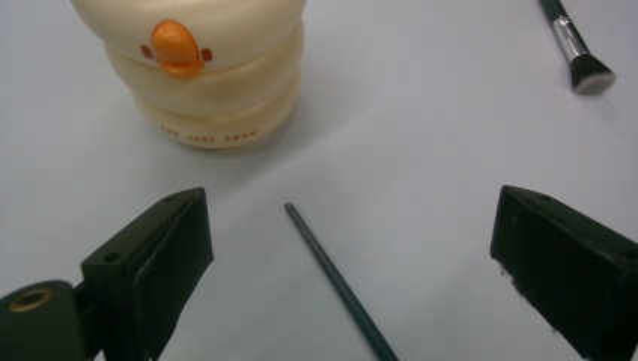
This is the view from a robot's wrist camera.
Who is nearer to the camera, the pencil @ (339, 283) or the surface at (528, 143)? The pencil @ (339, 283).
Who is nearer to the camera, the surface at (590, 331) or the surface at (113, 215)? The surface at (590, 331).
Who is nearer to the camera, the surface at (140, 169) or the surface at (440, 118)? The surface at (140, 169).
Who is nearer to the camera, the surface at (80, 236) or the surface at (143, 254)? The surface at (143, 254).
